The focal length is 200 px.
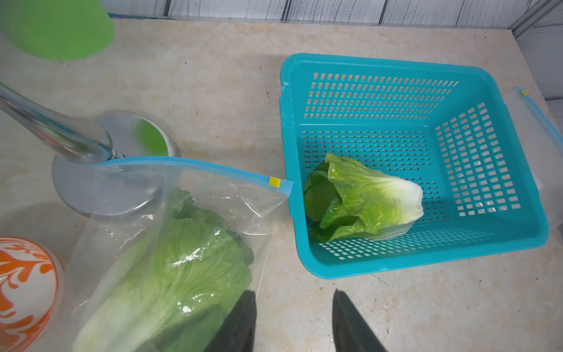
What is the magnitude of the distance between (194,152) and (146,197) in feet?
0.290

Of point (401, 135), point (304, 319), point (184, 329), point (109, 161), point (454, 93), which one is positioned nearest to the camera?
point (184, 329)

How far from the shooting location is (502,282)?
34.6 centimetres

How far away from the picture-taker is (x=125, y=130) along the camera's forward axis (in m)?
0.278

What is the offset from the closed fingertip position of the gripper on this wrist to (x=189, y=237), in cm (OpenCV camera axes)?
(-10.1, -0.2, 10.4)

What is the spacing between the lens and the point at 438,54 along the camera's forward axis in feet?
1.513

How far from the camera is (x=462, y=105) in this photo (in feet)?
1.081

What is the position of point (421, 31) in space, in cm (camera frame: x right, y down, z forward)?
(31.6, -34.8, 47.0)

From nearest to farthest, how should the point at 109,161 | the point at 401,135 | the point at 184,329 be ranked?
the point at 184,329 < the point at 109,161 < the point at 401,135

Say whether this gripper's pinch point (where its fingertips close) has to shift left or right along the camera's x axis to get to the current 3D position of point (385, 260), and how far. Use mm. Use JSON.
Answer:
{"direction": "right", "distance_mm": 104}

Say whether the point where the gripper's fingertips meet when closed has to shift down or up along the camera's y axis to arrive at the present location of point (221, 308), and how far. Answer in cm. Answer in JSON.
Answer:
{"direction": "down", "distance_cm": 7.0}

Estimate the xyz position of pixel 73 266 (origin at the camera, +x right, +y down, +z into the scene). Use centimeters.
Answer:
(-26.2, 9.0, 23.9)

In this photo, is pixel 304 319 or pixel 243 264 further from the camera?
pixel 304 319

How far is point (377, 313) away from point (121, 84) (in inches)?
20.34

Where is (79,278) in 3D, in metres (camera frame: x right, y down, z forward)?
(-0.253, 0.103, 0.237)

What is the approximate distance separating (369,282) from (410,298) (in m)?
0.071

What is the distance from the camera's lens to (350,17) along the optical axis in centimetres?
43.3

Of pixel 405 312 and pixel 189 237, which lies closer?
pixel 189 237

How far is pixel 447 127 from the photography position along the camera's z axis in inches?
14.01

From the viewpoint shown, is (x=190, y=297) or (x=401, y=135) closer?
(x=190, y=297)

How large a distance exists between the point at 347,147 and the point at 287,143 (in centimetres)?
16.5

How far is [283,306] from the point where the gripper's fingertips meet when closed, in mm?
208

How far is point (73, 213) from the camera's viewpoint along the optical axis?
255 mm

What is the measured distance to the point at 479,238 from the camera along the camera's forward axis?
10.41 inches

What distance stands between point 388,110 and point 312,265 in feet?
0.940

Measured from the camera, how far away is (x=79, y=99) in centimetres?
29.4

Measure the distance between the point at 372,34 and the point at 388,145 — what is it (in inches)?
9.99
